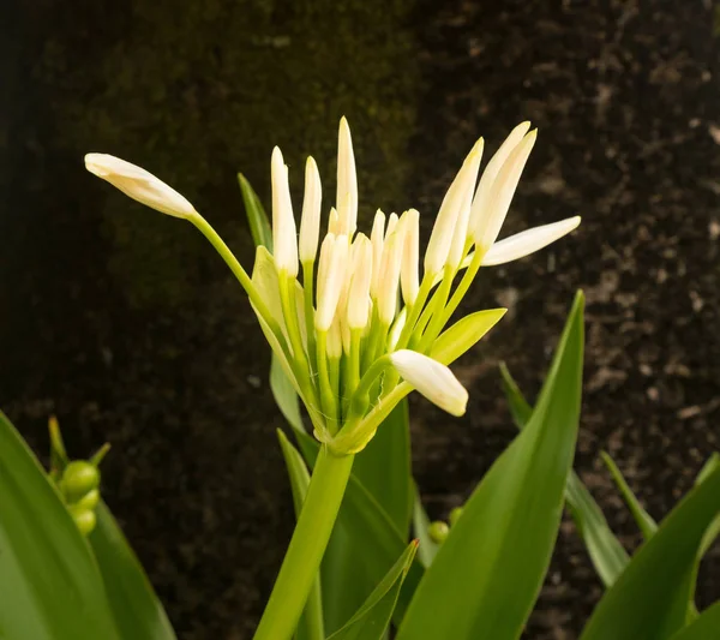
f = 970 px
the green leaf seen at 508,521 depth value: 0.549m
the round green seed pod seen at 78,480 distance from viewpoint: 0.561m
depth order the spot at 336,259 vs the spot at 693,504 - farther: The spot at 693,504
